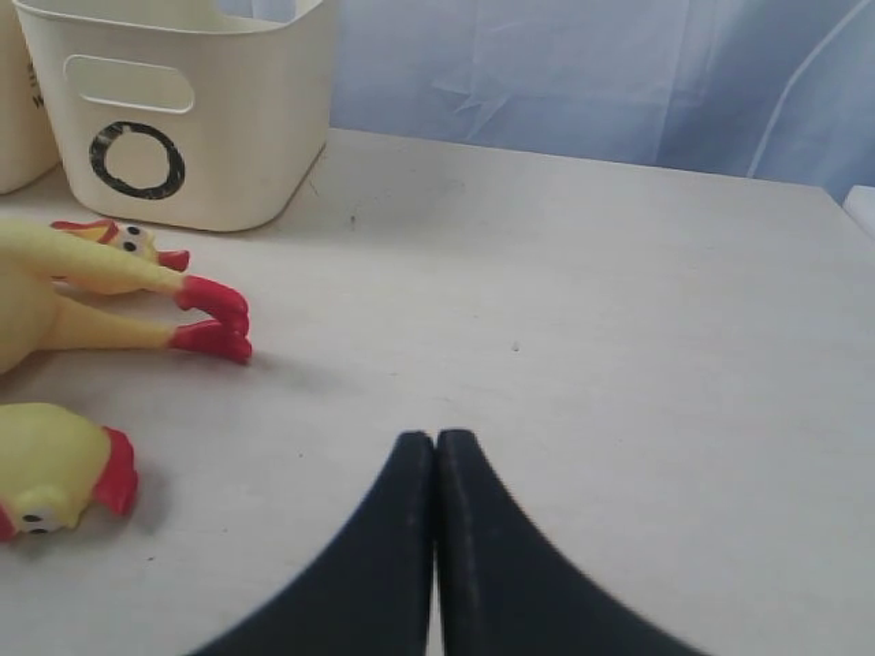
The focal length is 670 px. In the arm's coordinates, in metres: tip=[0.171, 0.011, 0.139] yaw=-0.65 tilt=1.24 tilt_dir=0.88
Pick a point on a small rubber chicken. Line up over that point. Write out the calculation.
Small rubber chicken: at (62, 461)
Spot straight below the gripper: below the image
Offset right in the image ≈ -0.133 m
Offset up in the image ≈ 0.100 m
Image right, in the arm's axes = (cos(yaw), sin(yaw)) = (cos(-0.65), sin(-0.65)) = (0.796, -0.605)
Image up, in the arm's axes = (-sin(yaw), cos(yaw)) = (0.605, 0.796)
Move = offset right × image right + offset up × image up = -0.133 × (0.796, -0.605) + 0.100 × (0.605, 0.796) = (-0.045, 0.160) m
Target = tip + move = (0.171, 0.011) + (-0.045, 0.160) = (0.126, 0.171) m
Length of the move = √((-0.045)² + 0.160²) = 0.166 m
Lined up to begin with (within 0.02 m)? 0.166 ≥ 0.02, so no
